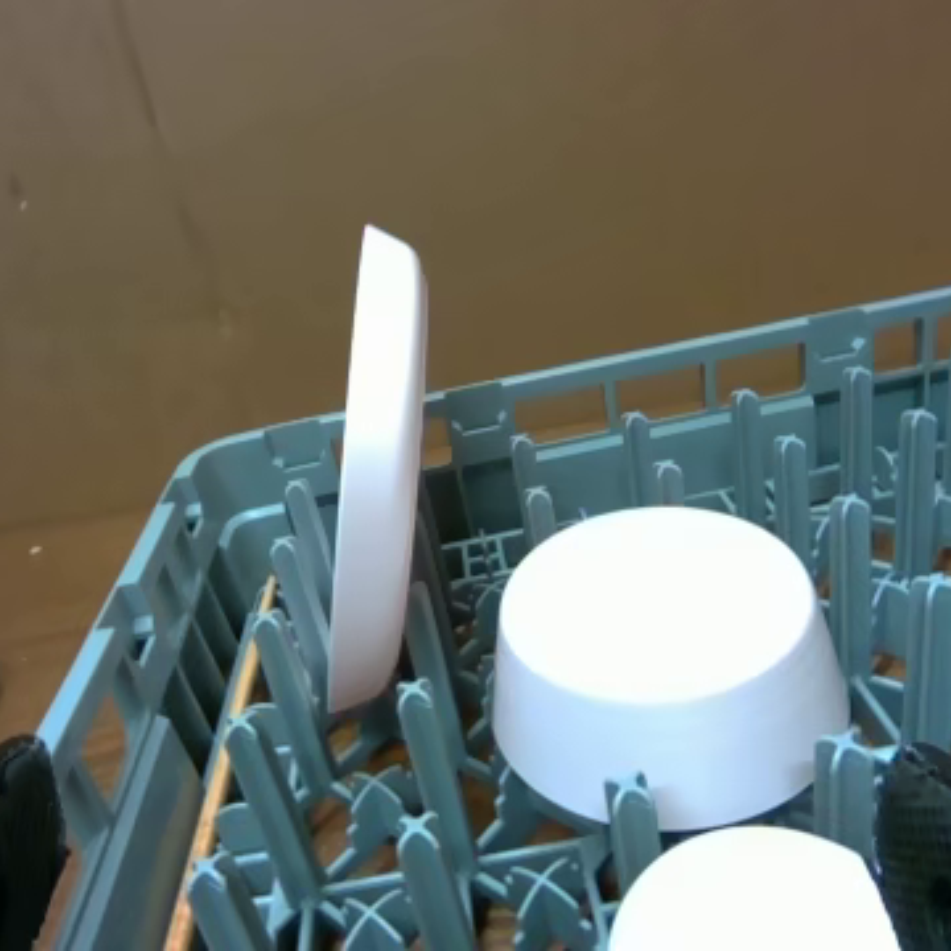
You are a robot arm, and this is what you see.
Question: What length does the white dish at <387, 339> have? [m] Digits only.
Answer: 0.153

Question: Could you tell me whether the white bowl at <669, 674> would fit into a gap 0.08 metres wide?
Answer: No

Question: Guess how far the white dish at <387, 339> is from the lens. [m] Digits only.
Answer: 0.259

